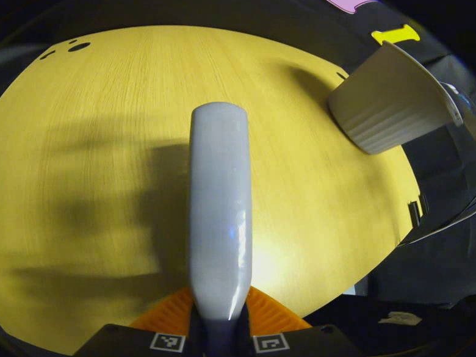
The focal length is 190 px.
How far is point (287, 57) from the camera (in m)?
0.348
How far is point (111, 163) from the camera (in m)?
0.171
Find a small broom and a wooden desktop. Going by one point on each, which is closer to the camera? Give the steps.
Small broom: at (219, 207), depth ≈ 9.9 cm
Wooden desktop: at (87, 157), depth ≈ 16.4 cm
Comparison: 9.9 < 16.4
Closer to the camera: small broom
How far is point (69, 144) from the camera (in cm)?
15.9
